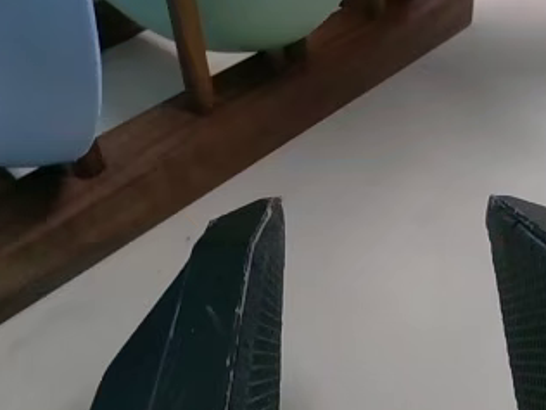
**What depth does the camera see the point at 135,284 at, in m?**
About 0.178 m

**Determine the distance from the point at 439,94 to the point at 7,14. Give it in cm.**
About 15.0 cm

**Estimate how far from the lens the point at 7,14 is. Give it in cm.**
About 11.5 cm

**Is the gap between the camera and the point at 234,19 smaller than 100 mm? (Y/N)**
N

